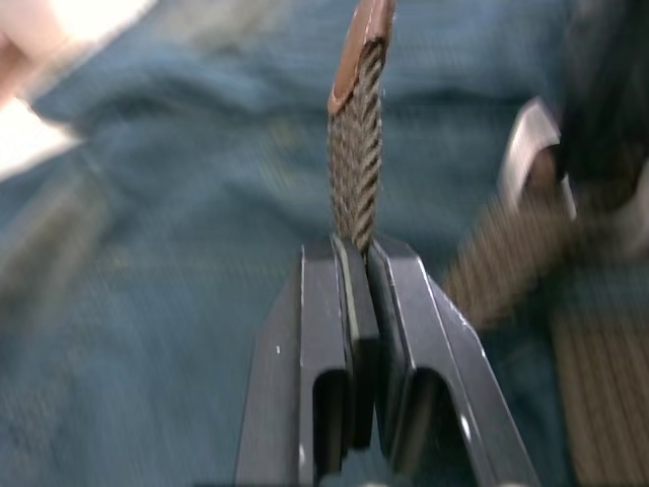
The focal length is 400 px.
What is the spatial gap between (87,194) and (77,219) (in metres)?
0.017

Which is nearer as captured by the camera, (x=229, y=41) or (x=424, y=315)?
(x=424, y=315)

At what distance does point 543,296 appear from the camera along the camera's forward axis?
125 mm

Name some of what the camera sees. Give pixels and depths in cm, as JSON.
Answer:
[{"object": "braided belt", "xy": [357, 161], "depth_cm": 8.9}]

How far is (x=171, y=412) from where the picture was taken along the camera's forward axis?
16.5 cm

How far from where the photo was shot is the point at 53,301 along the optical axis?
0.216m

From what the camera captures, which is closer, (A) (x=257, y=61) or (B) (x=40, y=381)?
(B) (x=40, y=381)

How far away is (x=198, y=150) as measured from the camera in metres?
0.249

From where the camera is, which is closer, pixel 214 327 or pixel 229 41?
pixel 214 327

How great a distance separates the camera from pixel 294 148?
0.708ft

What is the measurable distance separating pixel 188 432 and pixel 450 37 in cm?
22.8

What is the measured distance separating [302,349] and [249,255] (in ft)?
0.458

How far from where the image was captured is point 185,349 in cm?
17.9

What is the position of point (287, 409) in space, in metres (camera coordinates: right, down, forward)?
(-0.005, 0.023, 0.054)

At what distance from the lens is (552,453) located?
0.109 meters

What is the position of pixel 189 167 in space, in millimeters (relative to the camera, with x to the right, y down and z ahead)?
(-81, -44, 244)

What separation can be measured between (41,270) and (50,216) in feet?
0.100

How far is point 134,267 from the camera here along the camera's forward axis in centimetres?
21.4
